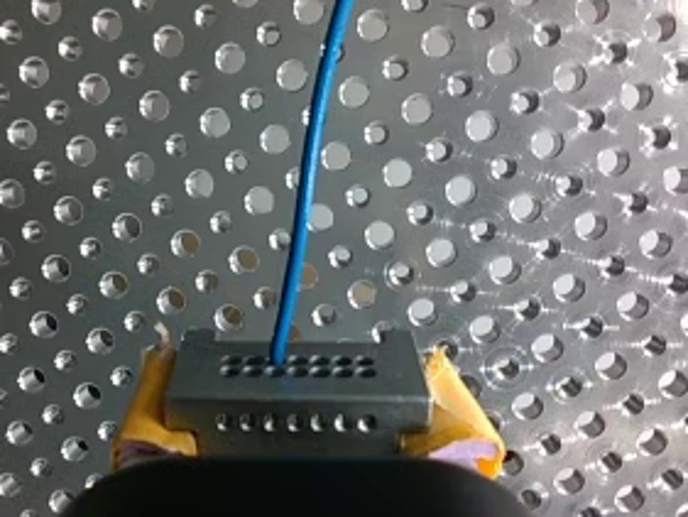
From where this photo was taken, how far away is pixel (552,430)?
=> 9.6 inches
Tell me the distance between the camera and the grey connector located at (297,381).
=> 4.5 inches
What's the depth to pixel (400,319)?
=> 9.4 inches
